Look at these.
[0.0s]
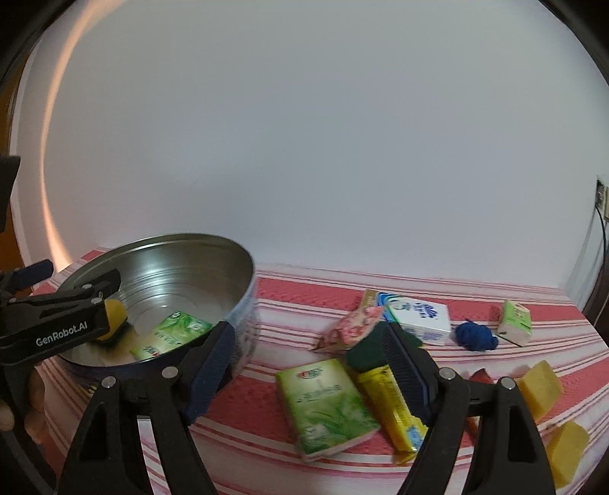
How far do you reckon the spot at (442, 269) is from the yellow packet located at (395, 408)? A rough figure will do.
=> 30 cm.
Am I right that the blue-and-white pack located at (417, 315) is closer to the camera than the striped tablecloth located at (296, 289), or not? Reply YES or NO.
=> YES.
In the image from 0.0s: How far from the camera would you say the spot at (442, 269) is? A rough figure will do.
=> 36 cm.
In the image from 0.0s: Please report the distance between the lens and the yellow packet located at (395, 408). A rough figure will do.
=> 13 cm.
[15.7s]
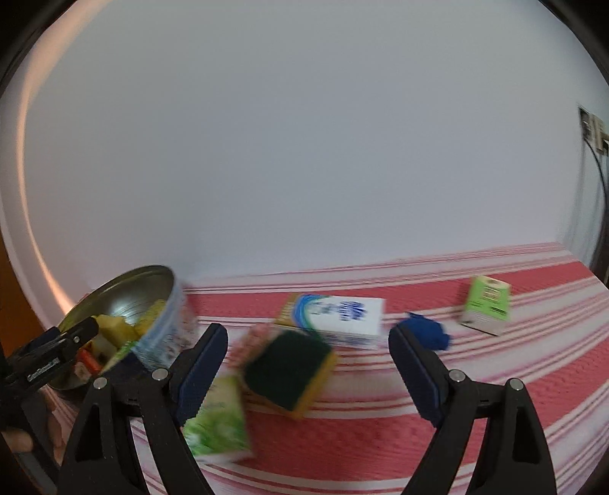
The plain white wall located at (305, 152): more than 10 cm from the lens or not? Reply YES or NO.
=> YES.
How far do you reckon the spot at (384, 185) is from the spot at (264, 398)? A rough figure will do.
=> 27 cm.
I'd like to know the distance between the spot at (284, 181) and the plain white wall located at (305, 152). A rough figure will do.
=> 5 cm.
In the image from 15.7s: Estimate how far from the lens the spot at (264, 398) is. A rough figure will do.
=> 16 cm.
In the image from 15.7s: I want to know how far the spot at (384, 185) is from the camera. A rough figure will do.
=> 28 cm.
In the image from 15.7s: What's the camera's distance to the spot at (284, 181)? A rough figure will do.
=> 28 cm.
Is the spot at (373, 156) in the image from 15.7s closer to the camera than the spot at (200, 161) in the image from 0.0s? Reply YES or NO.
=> YES.
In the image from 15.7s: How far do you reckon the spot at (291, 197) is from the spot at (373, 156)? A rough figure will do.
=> 12 cm.
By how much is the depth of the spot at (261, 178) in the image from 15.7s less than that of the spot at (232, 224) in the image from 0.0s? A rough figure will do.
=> 8 cm.
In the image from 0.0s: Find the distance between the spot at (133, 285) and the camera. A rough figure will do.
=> 27 cm.
